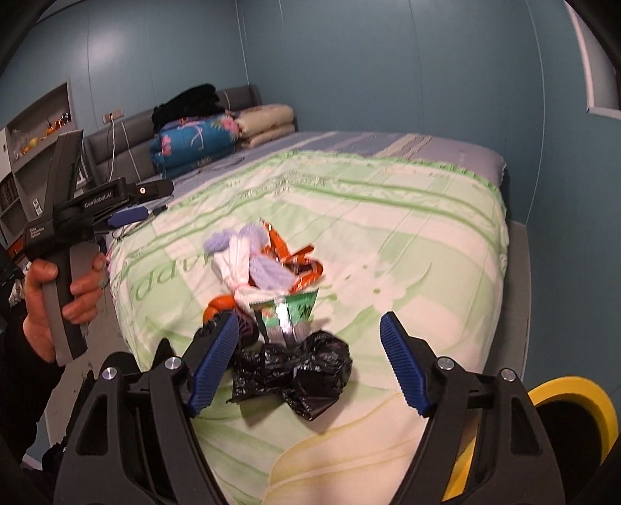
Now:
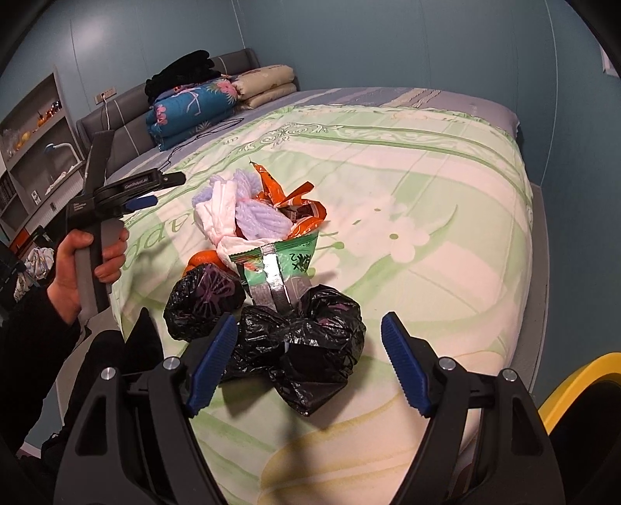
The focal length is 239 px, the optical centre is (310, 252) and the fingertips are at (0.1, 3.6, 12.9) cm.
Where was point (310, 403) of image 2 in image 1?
[313, 412]
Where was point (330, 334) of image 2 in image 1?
[327, 363]
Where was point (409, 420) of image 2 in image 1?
[386, 427]
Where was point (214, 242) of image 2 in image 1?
[231, 289]
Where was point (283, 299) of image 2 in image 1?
[292, 339]
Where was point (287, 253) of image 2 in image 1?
[295, 304]
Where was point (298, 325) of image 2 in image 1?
[305, 357]
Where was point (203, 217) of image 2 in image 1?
[221, 266]
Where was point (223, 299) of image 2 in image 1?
[244, 337]
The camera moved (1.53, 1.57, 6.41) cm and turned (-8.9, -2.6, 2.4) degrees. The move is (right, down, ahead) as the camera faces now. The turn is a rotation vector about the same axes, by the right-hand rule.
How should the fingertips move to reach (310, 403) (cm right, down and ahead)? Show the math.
In image 1: (313, 412)
Lens distortion: too large to triangulate
Depth by eye ≈ 11.8 cm
Right of the camera ≈ 0.0 cm
Down from the camera ≈ 8.7 cm
From the fingertips = (right, down, depth) − fingertips = (0.0, 8.7, 11.8) − (0.1, 3.6, 12.9) = (-0.1, 5.1, -1.1) cm
Between the fingers? no
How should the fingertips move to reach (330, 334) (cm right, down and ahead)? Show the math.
In image 1: (327, 363)
Lens distortion: too large to triangulate
Depth by eye ≈ 12.8 cm
Right of the camera ≈ 1.1 cm
Down from the camera ≈ 4.6 cm
From the fingertips = (right, down, depth) − fingertips = (1.1, 4.6, 12.8) − (0.1, 3.6, 12.9) = (1.0, 1.0, -0.1) cm
Between the fingers? yes
